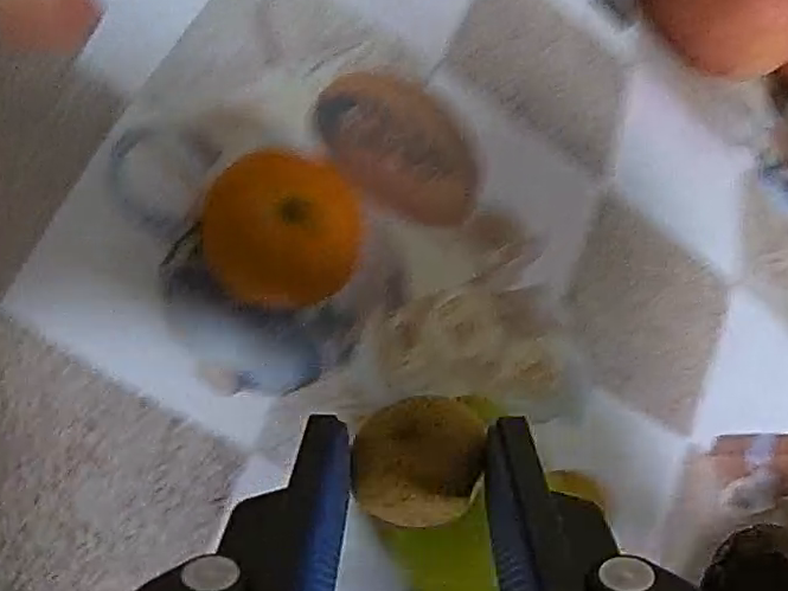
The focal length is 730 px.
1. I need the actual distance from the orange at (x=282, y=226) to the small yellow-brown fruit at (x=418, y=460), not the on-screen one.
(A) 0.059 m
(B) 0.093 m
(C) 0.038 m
A
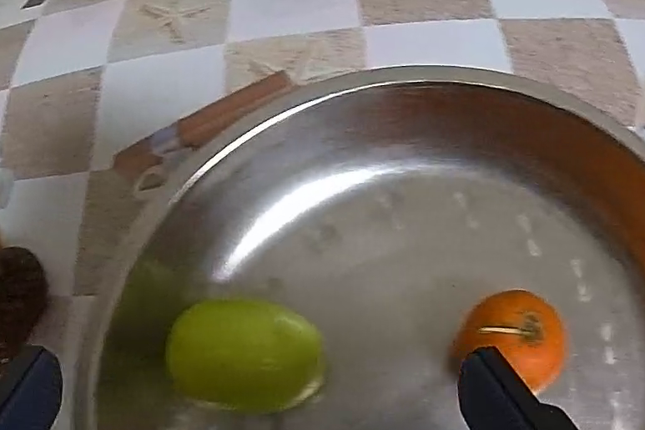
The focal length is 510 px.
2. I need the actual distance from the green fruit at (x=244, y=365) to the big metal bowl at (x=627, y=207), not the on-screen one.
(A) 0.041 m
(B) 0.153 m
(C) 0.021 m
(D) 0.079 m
B
